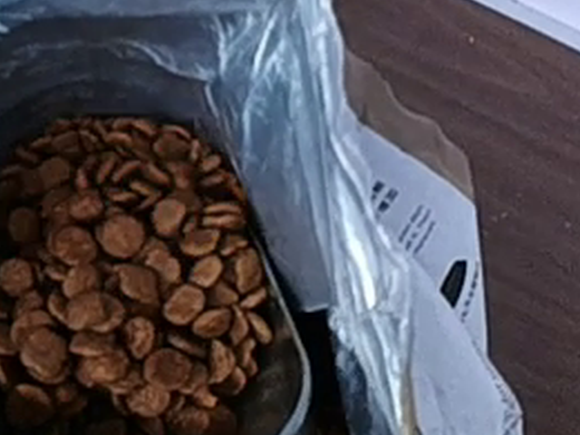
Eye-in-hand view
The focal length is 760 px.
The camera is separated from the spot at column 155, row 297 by 5.9 inches.
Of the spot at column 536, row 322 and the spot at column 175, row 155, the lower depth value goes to the spot at column 175, row 155.
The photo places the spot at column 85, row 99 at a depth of 6.5 inches.
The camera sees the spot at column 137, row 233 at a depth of 6.2 inches.
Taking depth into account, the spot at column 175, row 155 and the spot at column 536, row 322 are 12.0 inches apart.
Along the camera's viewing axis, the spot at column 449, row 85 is 19.2 inches out.
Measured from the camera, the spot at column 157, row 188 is 6.5 inches away.
